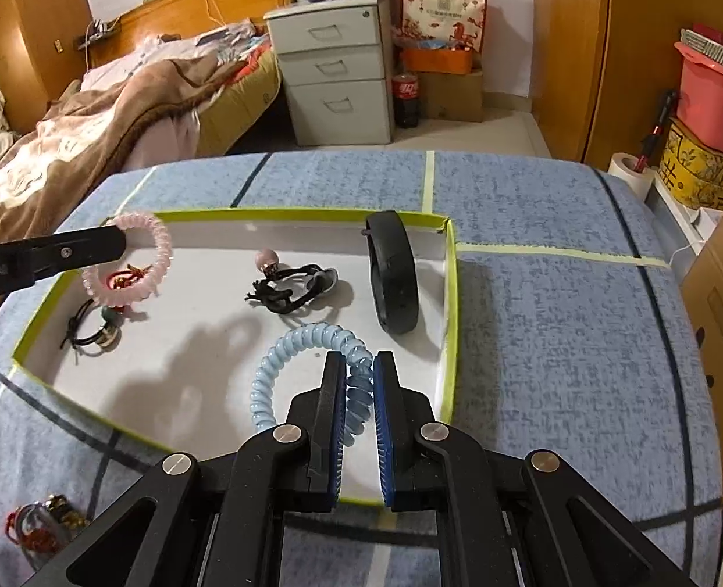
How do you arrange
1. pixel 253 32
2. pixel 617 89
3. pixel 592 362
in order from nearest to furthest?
pixel 592 362, pixel 617 89, pixel 253 32

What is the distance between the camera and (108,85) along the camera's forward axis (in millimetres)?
1197

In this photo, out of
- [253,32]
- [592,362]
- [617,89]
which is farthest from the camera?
[253,32]

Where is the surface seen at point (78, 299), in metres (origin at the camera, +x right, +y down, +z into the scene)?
(-0.227, 0.009, 0.223)

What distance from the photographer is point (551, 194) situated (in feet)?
0.800

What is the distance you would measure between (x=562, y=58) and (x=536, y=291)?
3.662 ft

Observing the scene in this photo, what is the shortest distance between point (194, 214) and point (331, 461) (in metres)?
0.214

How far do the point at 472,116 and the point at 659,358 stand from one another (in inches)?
57.84

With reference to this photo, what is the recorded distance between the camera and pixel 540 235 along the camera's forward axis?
218 millimetres

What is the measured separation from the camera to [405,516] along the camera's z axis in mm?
129

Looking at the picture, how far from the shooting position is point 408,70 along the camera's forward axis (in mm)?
1229

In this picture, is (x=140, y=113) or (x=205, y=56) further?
(x=205, y=56)

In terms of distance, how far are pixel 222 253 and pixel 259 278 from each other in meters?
0.044

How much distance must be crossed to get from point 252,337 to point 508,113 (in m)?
1.676

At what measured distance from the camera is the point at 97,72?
1288mm

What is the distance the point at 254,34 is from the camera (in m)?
1.180

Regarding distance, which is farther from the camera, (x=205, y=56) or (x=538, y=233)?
(x=205, y=56)

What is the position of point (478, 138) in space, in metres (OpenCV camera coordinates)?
(0.473, -0.616, 1.283)

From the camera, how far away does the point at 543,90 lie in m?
1.113

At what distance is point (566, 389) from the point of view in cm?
15.3

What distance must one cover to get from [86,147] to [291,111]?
78.9 centimetres

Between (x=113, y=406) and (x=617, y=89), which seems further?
(x=617, y=89)

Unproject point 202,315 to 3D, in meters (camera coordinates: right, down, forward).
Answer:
(-0.098, 0.015, 0.208)
